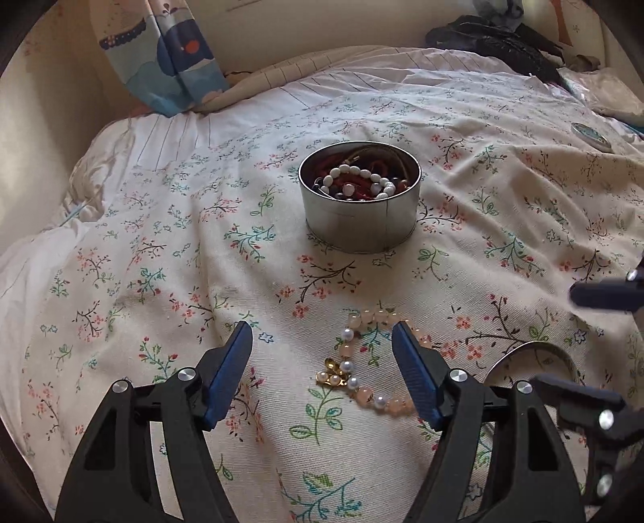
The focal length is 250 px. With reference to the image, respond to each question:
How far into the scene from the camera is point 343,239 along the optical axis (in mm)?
184

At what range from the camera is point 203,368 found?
80 millimetres

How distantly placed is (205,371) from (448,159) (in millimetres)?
277

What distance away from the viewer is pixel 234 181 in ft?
0.970

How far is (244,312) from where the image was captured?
162mm

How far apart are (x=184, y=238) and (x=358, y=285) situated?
215 millimetres

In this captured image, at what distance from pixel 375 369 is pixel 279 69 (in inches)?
35.07

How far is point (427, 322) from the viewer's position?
136 mm

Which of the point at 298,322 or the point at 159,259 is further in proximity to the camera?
the point at 159,259

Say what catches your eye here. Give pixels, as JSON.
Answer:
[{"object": "pink bead bracelet", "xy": [364, 362]}]

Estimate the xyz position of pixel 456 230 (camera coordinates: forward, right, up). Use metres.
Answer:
(0.178, 0.110, 0.026)

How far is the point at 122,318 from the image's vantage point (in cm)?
17.0

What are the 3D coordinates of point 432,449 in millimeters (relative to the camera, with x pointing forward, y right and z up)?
(83, 53, -89)

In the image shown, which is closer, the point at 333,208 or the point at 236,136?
the point at 333,208

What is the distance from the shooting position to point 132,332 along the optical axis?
16.4 centimetres

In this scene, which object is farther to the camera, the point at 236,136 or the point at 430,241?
the point at 236,136

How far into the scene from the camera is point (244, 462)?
0.327ft

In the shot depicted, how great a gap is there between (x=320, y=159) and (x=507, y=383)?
0.222 metres
